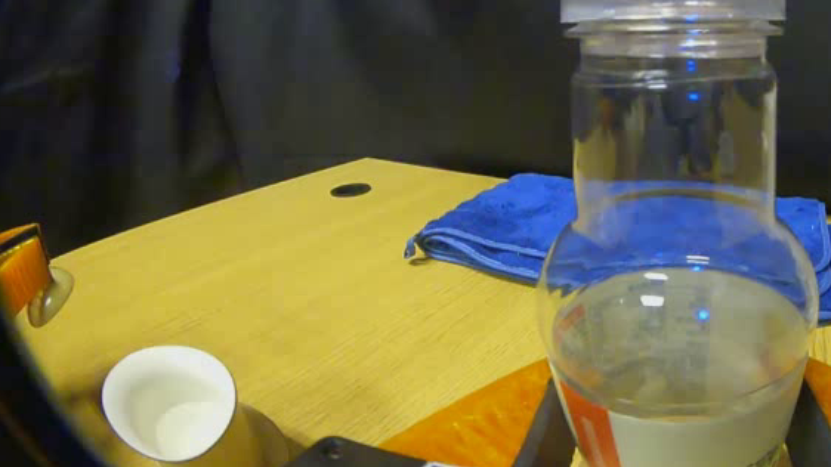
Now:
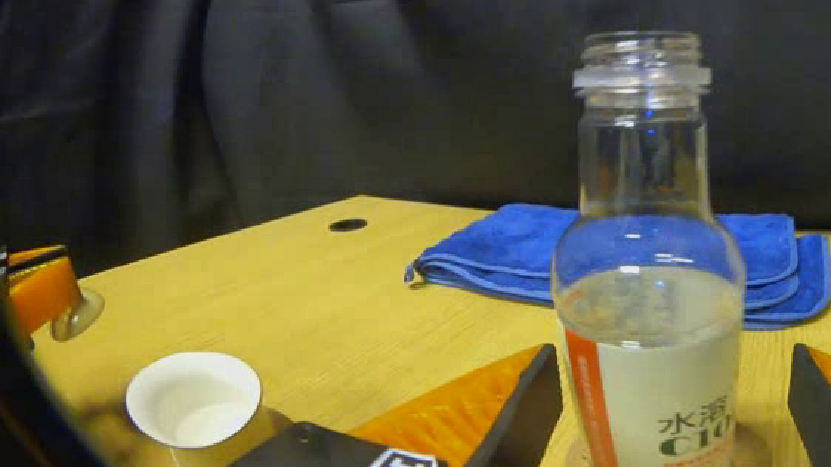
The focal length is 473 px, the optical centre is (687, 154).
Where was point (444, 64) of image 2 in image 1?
[459, 25]
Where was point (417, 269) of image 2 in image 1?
[419, 243]
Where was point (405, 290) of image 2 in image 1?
[406, 267]
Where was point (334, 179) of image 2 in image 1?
[341, 141]
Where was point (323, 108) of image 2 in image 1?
[331, 69]
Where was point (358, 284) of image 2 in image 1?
[356, 258]
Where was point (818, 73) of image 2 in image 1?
out of view
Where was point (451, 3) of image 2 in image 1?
out of view
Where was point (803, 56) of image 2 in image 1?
out of view
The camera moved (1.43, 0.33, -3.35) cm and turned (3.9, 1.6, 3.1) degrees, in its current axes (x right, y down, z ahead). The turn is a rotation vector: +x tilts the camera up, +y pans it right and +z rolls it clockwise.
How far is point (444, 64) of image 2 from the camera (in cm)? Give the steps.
In image 1: (459, 25)
Lens distortion: too large to triangulate
Estimated depth ≈ 57.4 cm
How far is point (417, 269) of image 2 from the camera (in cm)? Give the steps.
In image 1: (419, 243)
Lens distortion: too large to triangulate
Estimated depth ≈ 37.6 cm
